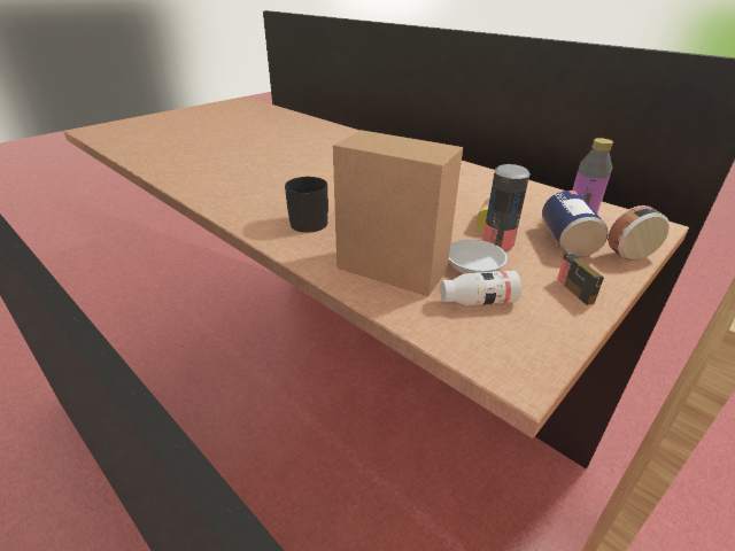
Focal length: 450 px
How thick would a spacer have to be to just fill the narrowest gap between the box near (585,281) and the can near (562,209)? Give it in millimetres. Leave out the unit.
59
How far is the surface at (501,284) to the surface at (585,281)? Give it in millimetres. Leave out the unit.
125
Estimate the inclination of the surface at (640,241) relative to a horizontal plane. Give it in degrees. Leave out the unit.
90
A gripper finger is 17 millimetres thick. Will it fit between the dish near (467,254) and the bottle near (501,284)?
yes
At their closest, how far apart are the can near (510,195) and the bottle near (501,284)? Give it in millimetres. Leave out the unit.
108
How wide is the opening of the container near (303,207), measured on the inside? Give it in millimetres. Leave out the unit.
72
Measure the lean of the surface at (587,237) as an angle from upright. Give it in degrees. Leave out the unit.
0
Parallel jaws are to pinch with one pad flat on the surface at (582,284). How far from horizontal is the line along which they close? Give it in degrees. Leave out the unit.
0
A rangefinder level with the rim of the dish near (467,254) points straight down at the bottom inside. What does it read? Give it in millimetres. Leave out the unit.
16
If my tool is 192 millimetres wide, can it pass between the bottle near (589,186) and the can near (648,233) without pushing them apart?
no
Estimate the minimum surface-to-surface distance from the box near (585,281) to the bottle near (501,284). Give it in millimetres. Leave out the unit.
90
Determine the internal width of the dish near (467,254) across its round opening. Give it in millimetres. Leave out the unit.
90
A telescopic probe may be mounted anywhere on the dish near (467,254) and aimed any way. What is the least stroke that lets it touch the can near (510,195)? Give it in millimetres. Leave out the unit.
9
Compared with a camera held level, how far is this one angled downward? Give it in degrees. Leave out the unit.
34
